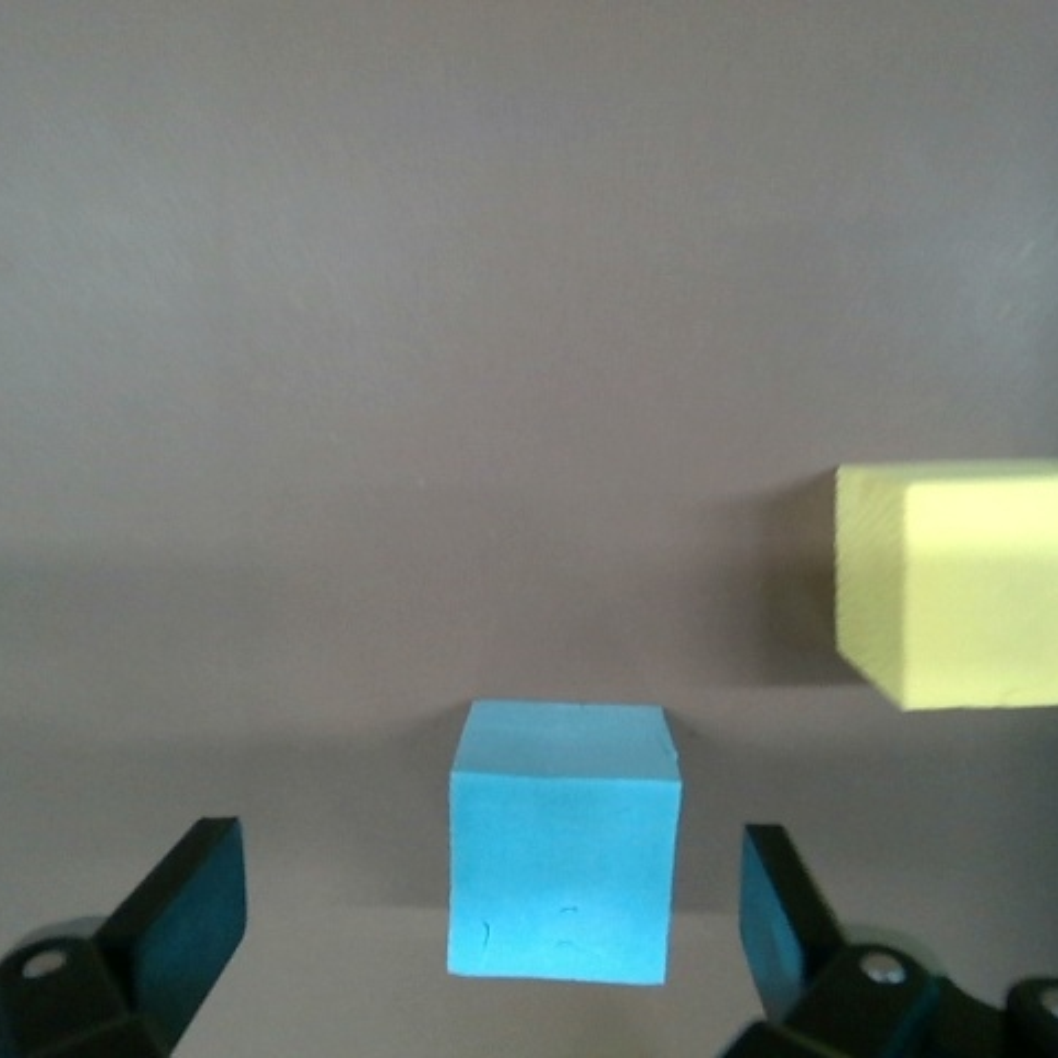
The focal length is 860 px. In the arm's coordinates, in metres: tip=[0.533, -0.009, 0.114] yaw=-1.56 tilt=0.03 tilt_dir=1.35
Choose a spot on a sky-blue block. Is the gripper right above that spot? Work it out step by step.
Sky-blue block: at (563, 792)
Spot straight below the gripper: (529, 679)
Gap right in the picture ≈ 0.011 m
Gap up in the picture ≈ -0.014 m
Picture right, in the arm's axes = (cos(yaw), sin(yaw)) = (cos(-1.56), sin(-1.56)) = (0.011, -1.000)
Picture up, in the arm's axes = (-sin(yaw), cos(yaw)) = (1.000, 0.011)
Move = gap right × picture right + gap up × picture up = 0.011 × (0.011, -1.000) + (-0.014) × (1.000, 0.011) = (-0.014, -0.011) m
Target = tip + move = (0.533, -0.009) + (-0.014, -0.011) = (0.519, -0.020) m
Distance to move = √((-0.014)² + (-0.011)²) = 0.018 m
Lined up (within 0.02 m)? 0.018 < 0.02, so yes
